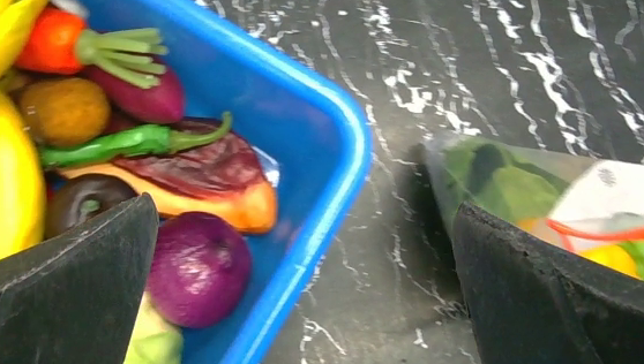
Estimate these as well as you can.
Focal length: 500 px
Prompt: What's the camera depth reading for point (257, 323), in cm? No need to be exact.
Response: 27 cm.

Prompt: Looking at this photo, is point (477, 363) farther from the camera than point (212, 17)?
Response: Yep.

Prompt: Okay, point (152, 136) versus point (8, 342): which one's closer to the camera?
Response: Point (8, 342).

Prompt: Which is at less depth: point (260, 255) or point (428, 175)?
Response: Point (260, 255).

Prompt: Estimate, in the real 3D scene, the distance from point (212, 17) to point (257, 323). (in cm) No need to be exact.
Response: 17 cm.

